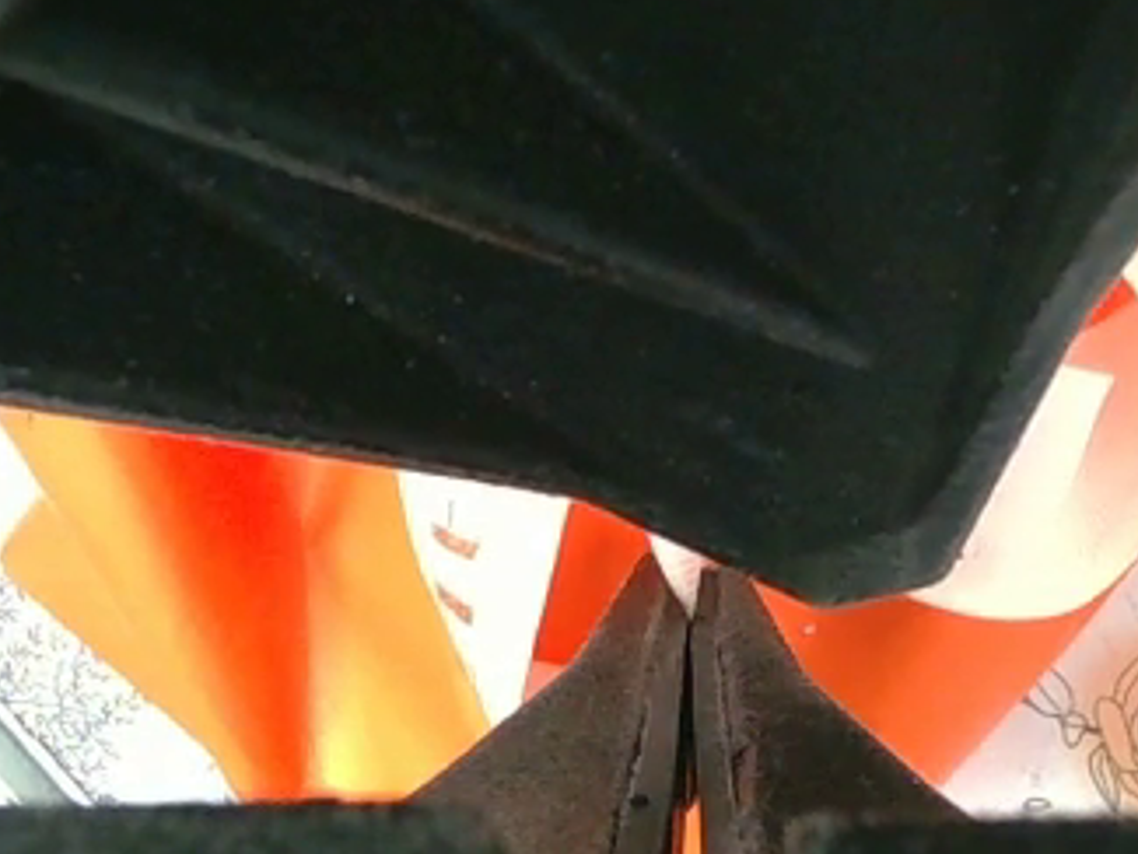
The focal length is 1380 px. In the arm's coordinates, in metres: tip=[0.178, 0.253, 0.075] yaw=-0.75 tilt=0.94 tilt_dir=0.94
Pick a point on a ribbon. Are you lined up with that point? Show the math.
Ribbon: at (859, 659)
Going straight down, the gripper lands at: (767, 562)
Error right in the picture ≈ 0.017 m
Error up in the picture ≈ -0.008 m
Picture right, in the arm's axes = (cos(yaw), sin(yaw)) = (cos(-0.75), sin(-0.75)) = (0.732, -0.682)
Picture up, in the arm's axes = (-sin(yaw), cos(yaw)) = (0.682, 0.732)
Move = error right × picture right + error up × picture up = 0.017 × (0.732, -0.682) + (-0.008) × (0.682, 0.732) = (0.007, -0.017) m
Goal = tip + move = (0.178, 0.253) + (0.007, -0.017) = (0.185, 0.236) m
Distance to move = √(0.007² + (-0.017)²) = 0.018 m
Lined up (within 0.02 m)? 0.018 < 0.02, so yes
